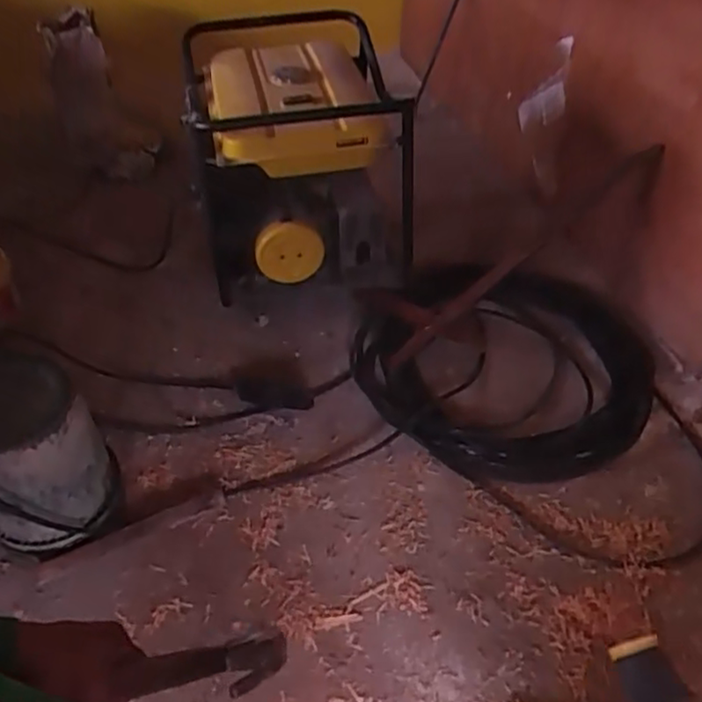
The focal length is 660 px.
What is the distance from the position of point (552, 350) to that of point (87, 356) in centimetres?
140.4

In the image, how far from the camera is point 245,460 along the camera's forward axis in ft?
5.468

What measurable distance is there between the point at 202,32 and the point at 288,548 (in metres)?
1.417

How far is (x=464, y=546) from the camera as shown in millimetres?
1503

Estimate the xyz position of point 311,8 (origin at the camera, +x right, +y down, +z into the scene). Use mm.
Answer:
(-104, -902, 1764)

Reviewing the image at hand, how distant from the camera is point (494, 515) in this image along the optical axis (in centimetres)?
155.9

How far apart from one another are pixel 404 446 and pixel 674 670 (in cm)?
74.6

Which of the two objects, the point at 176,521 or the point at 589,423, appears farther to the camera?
the point at 589,423

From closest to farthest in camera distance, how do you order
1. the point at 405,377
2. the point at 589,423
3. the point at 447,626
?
the point at 447,626
the point at 589,423
the point at 405,377

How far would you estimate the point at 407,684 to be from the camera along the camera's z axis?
1.285 meters

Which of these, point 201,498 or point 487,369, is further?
point 487,369

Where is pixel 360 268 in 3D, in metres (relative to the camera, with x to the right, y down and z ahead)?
(0.026, -0.236, 1.909)

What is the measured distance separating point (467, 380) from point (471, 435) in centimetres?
20.6

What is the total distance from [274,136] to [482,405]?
883mm

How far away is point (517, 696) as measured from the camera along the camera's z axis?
127.8 centimetres

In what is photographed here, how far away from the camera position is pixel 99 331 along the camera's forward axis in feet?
6.788

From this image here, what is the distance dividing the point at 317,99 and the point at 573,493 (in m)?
1.155

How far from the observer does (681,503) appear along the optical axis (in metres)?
1.549

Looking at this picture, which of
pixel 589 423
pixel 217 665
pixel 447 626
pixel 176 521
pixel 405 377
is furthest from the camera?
pixel 405 377

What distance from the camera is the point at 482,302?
197.6cm

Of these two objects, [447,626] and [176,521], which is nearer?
[447,626]

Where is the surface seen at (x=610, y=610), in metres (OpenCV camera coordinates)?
(0.534, 0.535, 1.357)

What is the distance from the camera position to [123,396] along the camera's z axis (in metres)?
1.777
